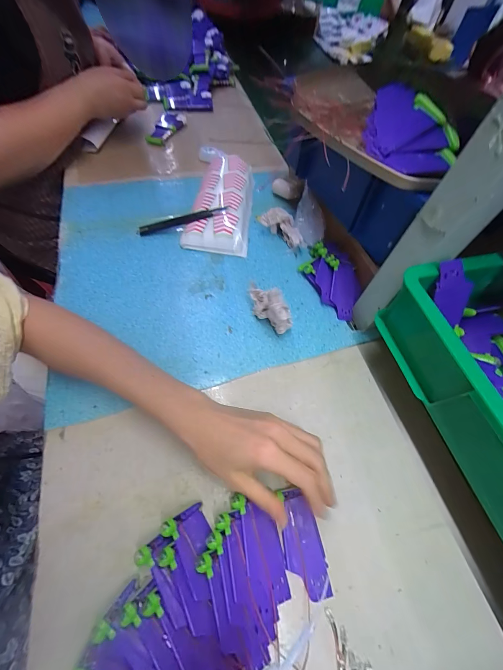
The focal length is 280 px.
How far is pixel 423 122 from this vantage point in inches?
11.87

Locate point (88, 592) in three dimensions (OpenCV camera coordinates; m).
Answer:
(-0.141, 0.222, 0.242)

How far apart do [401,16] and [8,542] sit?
1465 millimetres

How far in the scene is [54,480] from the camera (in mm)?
281

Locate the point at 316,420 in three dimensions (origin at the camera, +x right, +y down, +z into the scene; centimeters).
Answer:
(7.9, 10.3, 33.5)

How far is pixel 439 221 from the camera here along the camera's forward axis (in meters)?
0.26

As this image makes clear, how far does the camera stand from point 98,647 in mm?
218

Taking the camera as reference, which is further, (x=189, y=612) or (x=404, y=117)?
(x=404, y=117)

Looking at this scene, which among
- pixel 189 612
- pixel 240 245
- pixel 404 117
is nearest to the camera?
pixel 189 612

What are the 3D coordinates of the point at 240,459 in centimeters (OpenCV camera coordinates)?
(-0.9, 10.7, 24.2)

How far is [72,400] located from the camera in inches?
12.47

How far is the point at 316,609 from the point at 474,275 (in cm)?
36.0

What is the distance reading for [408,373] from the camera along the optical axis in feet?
1.00

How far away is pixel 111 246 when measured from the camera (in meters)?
0.44

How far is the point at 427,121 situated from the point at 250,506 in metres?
0.44

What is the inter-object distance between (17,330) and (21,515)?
10.13 inches

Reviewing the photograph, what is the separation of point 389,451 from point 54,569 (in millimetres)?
350

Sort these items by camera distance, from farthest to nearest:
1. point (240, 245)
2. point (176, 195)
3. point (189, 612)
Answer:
1. point (176, 195)
2. point (240, 245)
3. point (189, 612)

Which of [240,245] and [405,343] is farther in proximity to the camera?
[240,245]

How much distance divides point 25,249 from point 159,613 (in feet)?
2.08

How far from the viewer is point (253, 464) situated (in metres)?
0.24

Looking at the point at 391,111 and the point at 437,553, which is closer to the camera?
the point at 437,553

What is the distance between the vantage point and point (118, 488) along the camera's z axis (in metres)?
0.28
